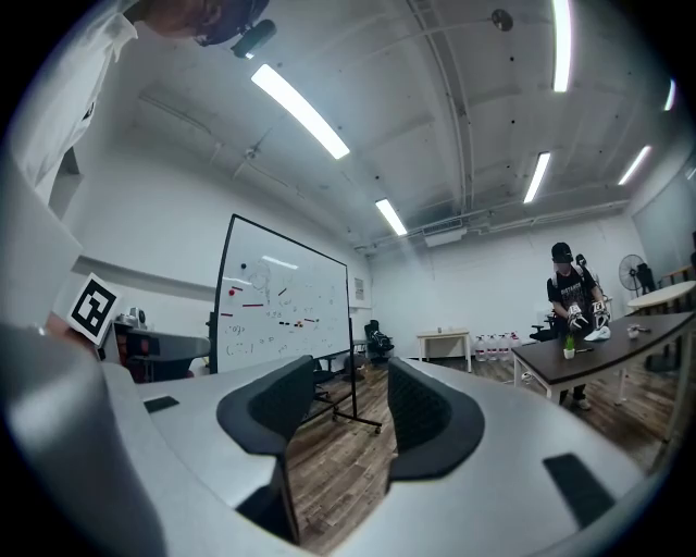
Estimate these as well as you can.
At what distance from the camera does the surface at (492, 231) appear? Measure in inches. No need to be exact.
122 in.
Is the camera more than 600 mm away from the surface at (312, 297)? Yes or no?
Yes.
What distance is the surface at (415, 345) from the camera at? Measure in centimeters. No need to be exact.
393 cm.
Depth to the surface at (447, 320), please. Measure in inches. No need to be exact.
142 in.
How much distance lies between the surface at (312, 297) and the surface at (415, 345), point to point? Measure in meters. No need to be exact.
3.69 m.
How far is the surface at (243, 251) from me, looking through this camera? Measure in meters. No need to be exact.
0.86 m.
